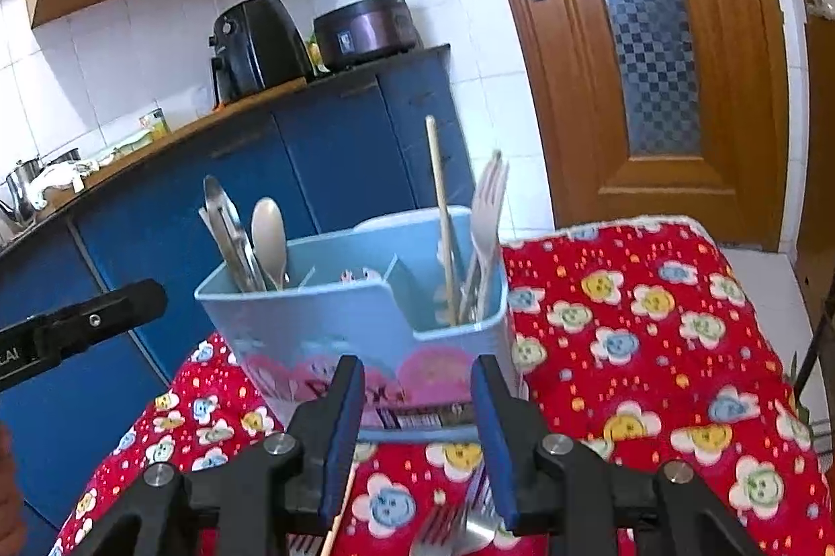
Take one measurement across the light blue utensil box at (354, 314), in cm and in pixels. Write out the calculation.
True span ~ 13.9 cm
Opposite edges: (341, 232), (374, 441)
Span in pixels = sqrt((374 - 341)**2 + (441 - 232)**2) = 212 px
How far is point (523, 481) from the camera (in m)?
0.07
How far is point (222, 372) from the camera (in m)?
0.39
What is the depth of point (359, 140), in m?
1.01
